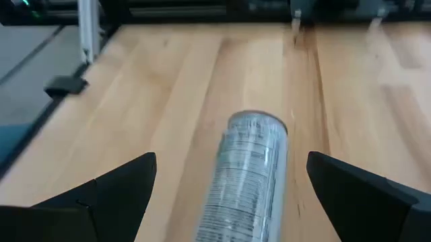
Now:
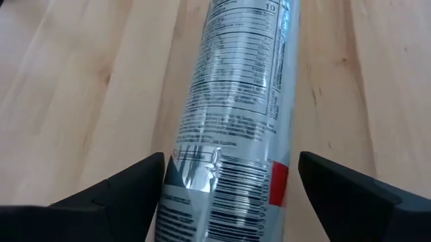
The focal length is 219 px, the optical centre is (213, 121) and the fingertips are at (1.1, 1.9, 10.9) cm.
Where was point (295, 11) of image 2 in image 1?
[282, 155]
